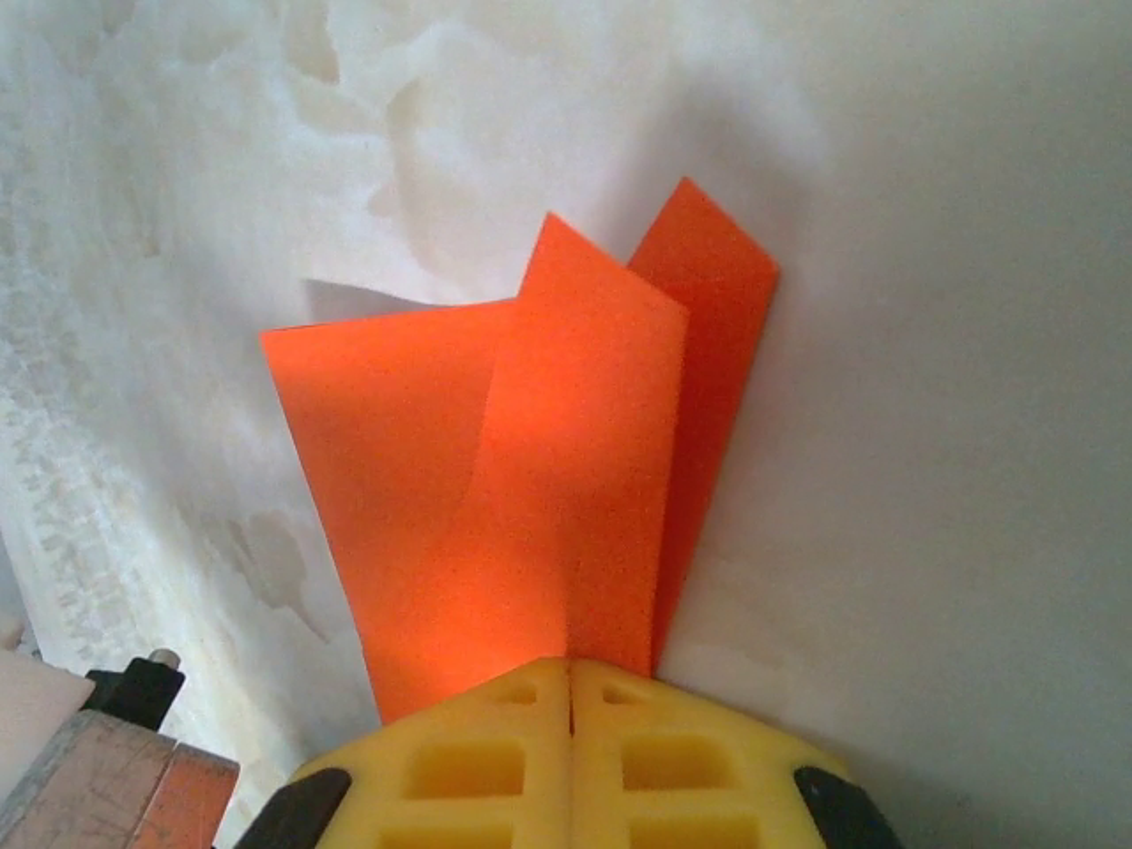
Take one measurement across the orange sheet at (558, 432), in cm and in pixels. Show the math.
Actual size: about 4.6 cm
Opposite edges: (516, 299), (636, 673)
Apparent size = sqrt((636 - 516)^2 + (673 - 299)^2) = 393 px
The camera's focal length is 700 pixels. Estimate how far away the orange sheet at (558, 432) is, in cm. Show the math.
Depth = focal length * actual size / apparent size = 700 * 4.6 / 393 = 8.2 cm
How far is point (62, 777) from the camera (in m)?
0.084
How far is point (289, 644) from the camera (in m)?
0.166
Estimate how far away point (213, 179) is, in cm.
12.7
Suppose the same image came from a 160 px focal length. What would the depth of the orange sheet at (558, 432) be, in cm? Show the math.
Depth = focal length * actual size / apparent size = 160 * 4.6 / 393 = 1.9 cm
